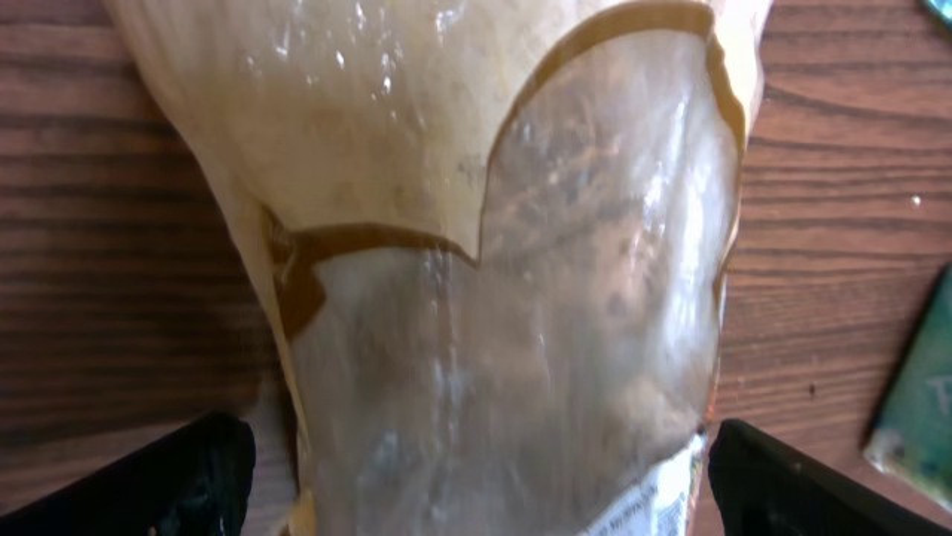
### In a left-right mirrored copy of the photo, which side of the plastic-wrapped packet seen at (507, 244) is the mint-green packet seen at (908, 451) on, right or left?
Left

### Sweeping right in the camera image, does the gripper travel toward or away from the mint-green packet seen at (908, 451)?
Toward

